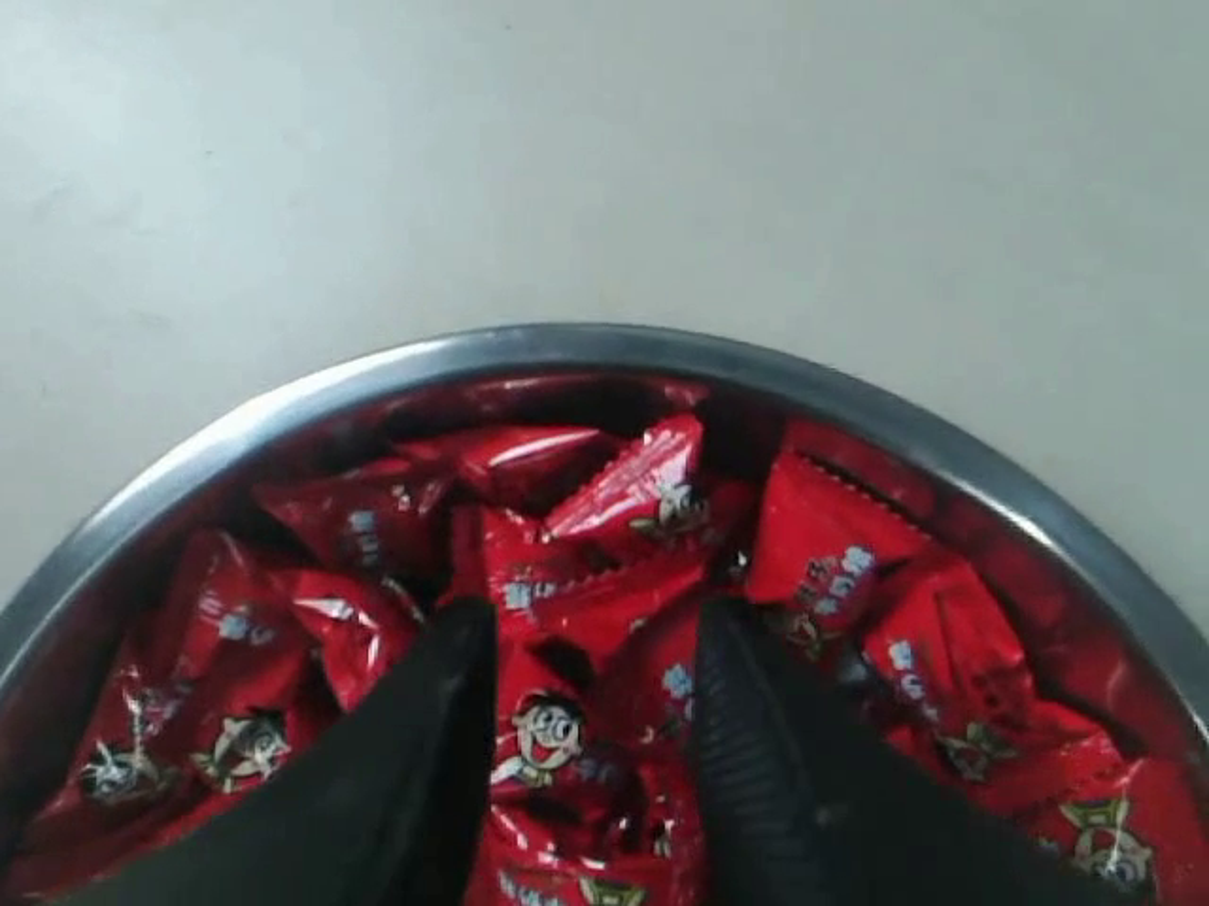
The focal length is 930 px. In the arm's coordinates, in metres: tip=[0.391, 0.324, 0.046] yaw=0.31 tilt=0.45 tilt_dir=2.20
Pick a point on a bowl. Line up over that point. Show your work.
Bowl: at (1072, 589)
Where the gripper would land: (624, 621)
Error right in the image ≈ 0.069 m
Error up in the image ≈ 0.008 m
Image right, in the arm's axes = (cos(yaw), sin(yaw)) = (cos(0.31), sin(0.31)) = (0.952, 0.305)
Image up, in the arm's axes = (-sin(yaw), cos(yaw)) = (-0.305, 0.952)
Move = error right · image right + error up · image up = 0.069 · (0.952, 0.305) + 0.008 · (-0.305, 0.952) = (0.063, 0.029) m
Goal = tip + move = (0.391, 0.324) + (0.063, 0.029) = (0.454, 0.353) m
Distance to move = √(0.063² + 0.029²) = 0.069 m
Lined up before the move (within 0.02 m)? 0.069 ≥ 0.02, so no
